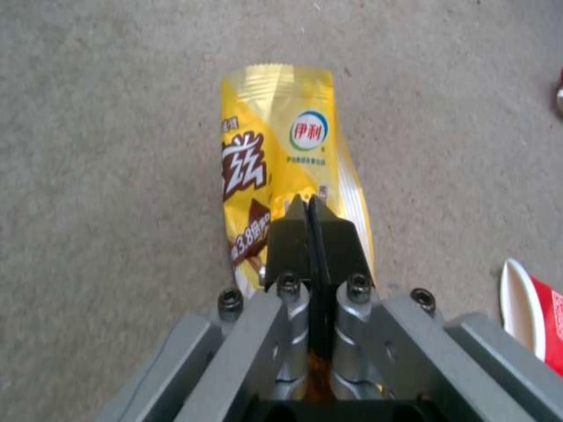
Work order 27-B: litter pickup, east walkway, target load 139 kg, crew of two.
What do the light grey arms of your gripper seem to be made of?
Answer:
They seem to be made of metal.
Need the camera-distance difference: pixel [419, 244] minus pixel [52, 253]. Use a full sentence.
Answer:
The depth gap between pixel [52, 253] and the farther pixel [419, 244] is 5.9 centimeters.
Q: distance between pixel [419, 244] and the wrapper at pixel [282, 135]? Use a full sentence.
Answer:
The distance of pixel [419, 244] from the wrapper at pixel [282, 135] is about 11.5 centimeters.
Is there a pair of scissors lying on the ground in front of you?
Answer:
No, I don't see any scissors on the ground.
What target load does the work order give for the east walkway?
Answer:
139 kg
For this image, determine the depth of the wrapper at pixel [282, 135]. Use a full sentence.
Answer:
The wrapper at pixel [282, 135] is at a depth of 15.0 centimeters.
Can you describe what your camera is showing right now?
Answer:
My gripper is reaching over a yellow wrapper with Chinese writing on a plain grey-brown floor, with part of a red and white paper item at the right edge.
